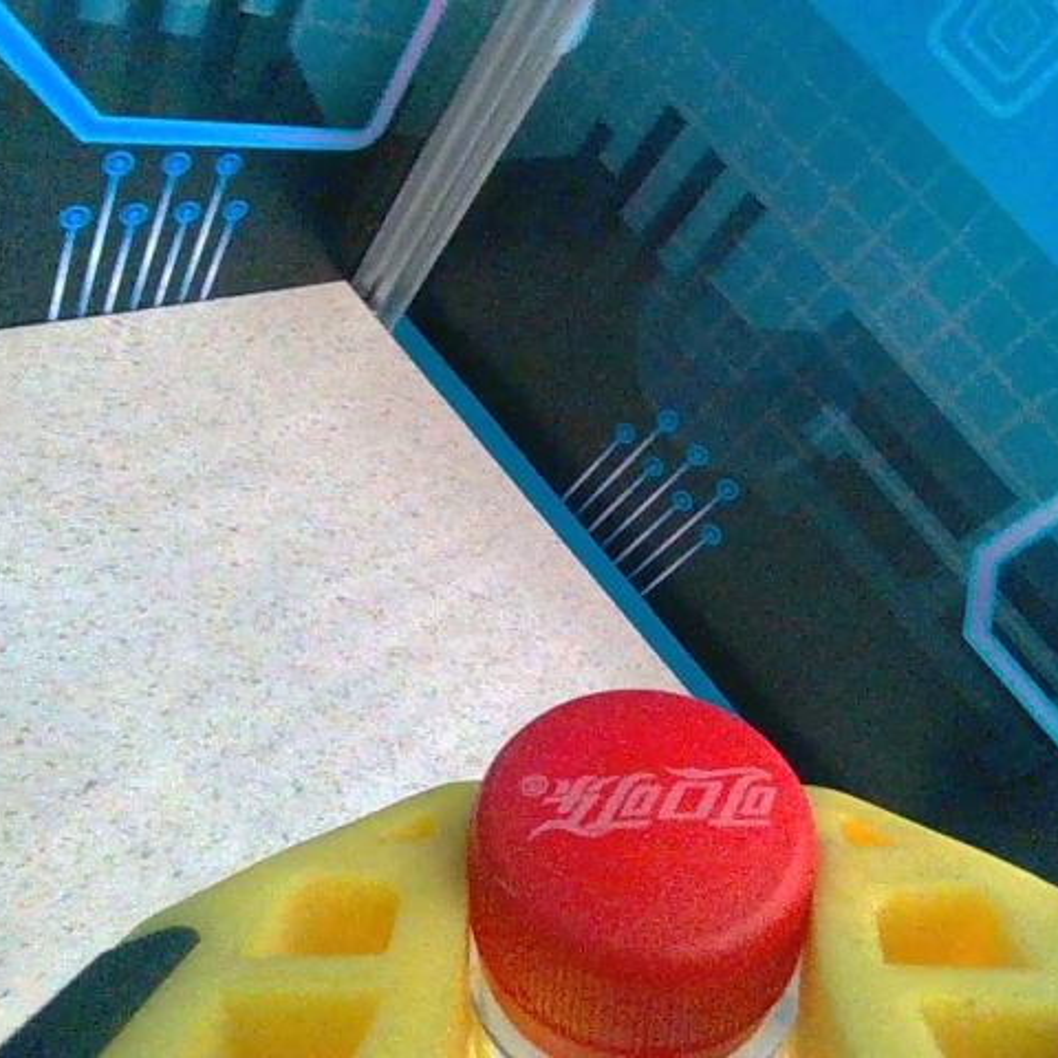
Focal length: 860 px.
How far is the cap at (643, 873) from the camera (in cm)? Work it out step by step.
Actual size ≈ 3.0 cm
Opposite edges: (468, 873), (814, 873)
Size in pixels = 814 − 468 = 346 px
Depth = focal length × actual size / size in pixels = 860 × 3.0 / 346 = 7.5 cm
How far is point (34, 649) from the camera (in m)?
0.44
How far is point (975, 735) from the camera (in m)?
0.64
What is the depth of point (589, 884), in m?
0.07
